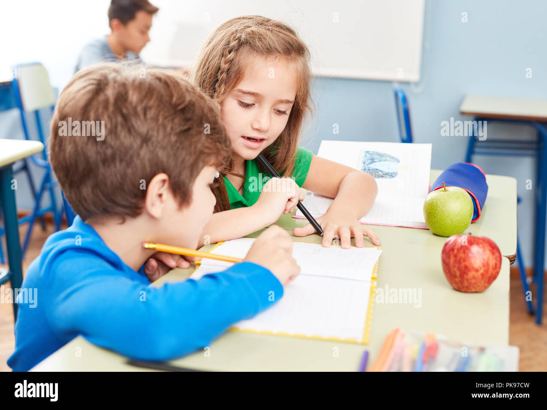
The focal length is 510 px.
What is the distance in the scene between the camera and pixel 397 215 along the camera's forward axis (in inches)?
42.2

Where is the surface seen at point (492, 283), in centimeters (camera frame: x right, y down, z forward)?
(31, 11, 74)

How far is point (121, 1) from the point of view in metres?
2.60

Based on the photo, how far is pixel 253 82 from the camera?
3.47 ft

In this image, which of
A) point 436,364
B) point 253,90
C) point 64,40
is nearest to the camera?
point 436,364

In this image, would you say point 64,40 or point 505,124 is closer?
point 505,124

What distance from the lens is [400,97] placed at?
2.26 m

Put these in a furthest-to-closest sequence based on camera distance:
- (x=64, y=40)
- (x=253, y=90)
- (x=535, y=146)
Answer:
(x=64, y=40) → (x=535, y=146) → (x=253, y=90)

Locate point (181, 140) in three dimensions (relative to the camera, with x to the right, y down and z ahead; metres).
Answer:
(-0.12, -0.09, 0.69)

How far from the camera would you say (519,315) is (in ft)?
7.61

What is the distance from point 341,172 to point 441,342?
2.29ft

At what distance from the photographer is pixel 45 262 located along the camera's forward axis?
0.64 m

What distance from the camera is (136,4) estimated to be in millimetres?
2609

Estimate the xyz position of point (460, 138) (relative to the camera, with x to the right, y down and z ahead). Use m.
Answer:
(0.95, -0.34, 2.61)

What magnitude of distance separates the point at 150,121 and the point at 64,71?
270 centimetres

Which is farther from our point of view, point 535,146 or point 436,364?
point 535,146

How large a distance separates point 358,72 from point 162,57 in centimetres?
111

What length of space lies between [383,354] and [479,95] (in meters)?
2.28

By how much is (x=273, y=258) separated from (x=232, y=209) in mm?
340

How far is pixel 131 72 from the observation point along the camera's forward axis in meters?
0.71

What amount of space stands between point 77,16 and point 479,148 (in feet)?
7.62

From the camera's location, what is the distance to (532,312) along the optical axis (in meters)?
2.34
